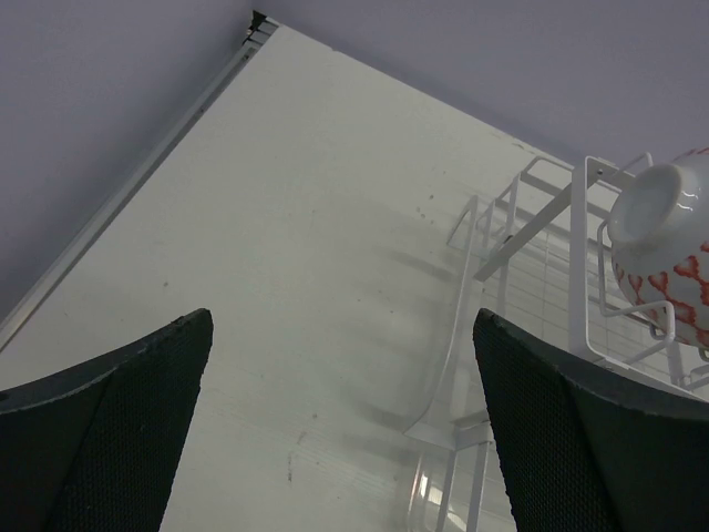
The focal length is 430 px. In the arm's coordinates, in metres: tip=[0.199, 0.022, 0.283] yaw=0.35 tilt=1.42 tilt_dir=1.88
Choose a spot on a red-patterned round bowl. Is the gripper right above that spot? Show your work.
Red-patterned round bowl: at (658, 222)
Spot straight below the gripper: (262, 463)
Offset right in the picture ≈ 0.161 m
Offset up in the picture ≈ 0.075 m
Picture right, in the arm's axes = (cos(yaw), sin(yaw)) = (cos(0.35), sin(0.35)) = (0.939, 0.343)
Picture up, in the arm's axes = (-sin(yaw), cos(yaw)) = (-0.343, 0.939)
Move = offset right · picture right + offset up · picture up = 0.161 · (0.939, 0.343) + 0.075 · (-0.343, 0.939) = (0.125, 0.126) m
Goal = tip + move = (0.199, 0.022) + (0.125, 0.126) = (0.324, 0.148) m
Distance to move = √(0.125² + 0.126²) = 0.177 m
Lined up (within 0.02 m)? 0.177 ≥ 0.02, so no
